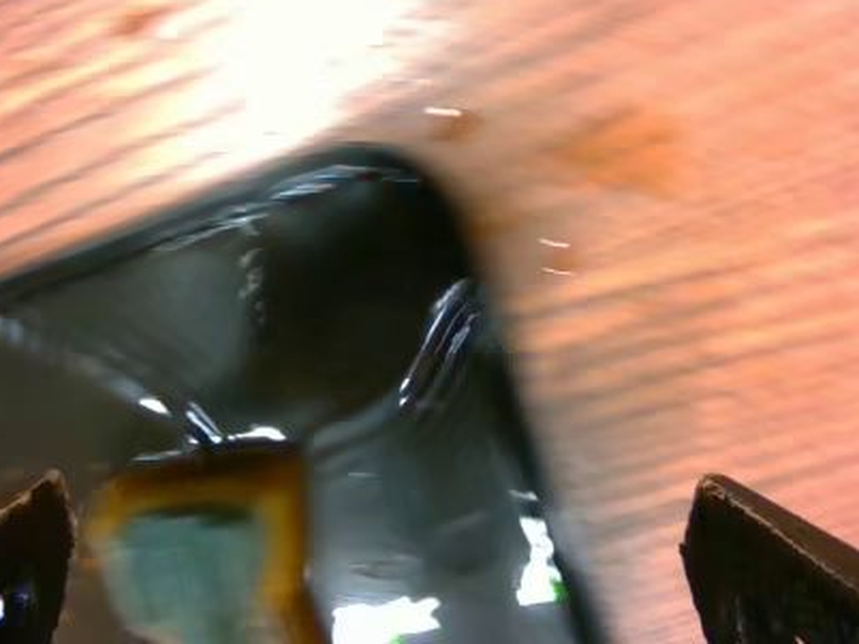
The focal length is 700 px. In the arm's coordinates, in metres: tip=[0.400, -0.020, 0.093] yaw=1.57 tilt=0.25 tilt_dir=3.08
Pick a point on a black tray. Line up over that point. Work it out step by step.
Black tray: at (276, 313)
Spot straight below the gripper: (372, 322)
Error right in the picture: about -0.026 m
Error up in the picture: about 0.002 m
Picture right, in the arm's axes = (cos(yaw), sin(yaw)) = (cos(1.57), sin(1.57)) = (0.001, 1.000)
Picture up, in the arm's axes = (-sin(yaw), cos(yaw)) = (-1.000, 0.001)
Move = error right * picture right + error up * picture up = -0.026 * (0.001, 1.000) + 0.002 * (-1.000, 0.001) = (-0.002, -0.026) m
Target = tip + move = (0.400, -0.020) + (-0.002, -0.026) = (0.398, -0.046) m
Length of the move = sqrt((-0.002)^2 + (-0.026)^2) = 0.026 m
Lined up to begin with (within 0.02 m)? 0.026 >= 0.02, so no
